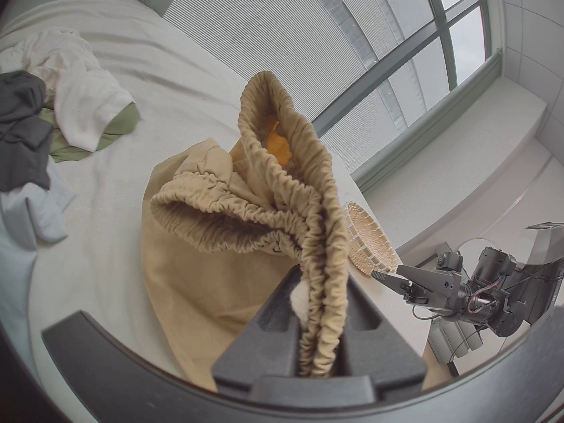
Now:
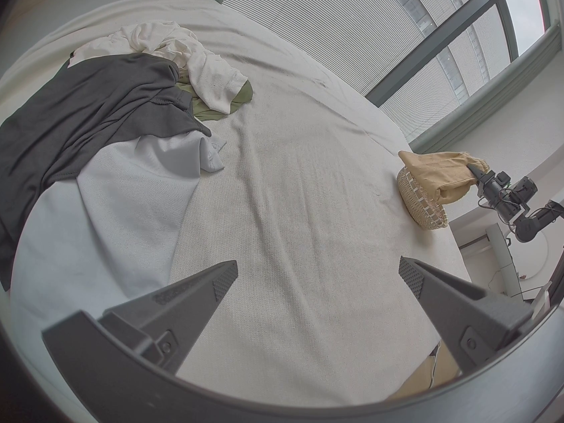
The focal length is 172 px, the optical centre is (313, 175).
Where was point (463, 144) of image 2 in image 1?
[404, 171]
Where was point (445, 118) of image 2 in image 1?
[385, 148]
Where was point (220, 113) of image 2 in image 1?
[83, 151]
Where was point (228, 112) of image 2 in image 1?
[93, 149]
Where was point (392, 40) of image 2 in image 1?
[334, 71]
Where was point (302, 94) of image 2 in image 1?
[216, 123]
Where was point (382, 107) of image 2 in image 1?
[322, 139]
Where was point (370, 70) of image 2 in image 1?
[311, 101]
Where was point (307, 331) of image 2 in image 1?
out of view
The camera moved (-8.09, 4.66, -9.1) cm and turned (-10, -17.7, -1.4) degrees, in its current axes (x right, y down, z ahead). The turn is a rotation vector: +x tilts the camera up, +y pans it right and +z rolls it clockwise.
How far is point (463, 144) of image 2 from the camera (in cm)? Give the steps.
Match in image 1: (404, 171)
Lens distortion: too large to triangulate
Depth by eye ≈ 155.1 cm
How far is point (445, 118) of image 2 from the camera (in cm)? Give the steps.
Match in image 1: (385, 148)
Lens distortion: too large to triangulate
Depth by eye ≈ 143.2 cm
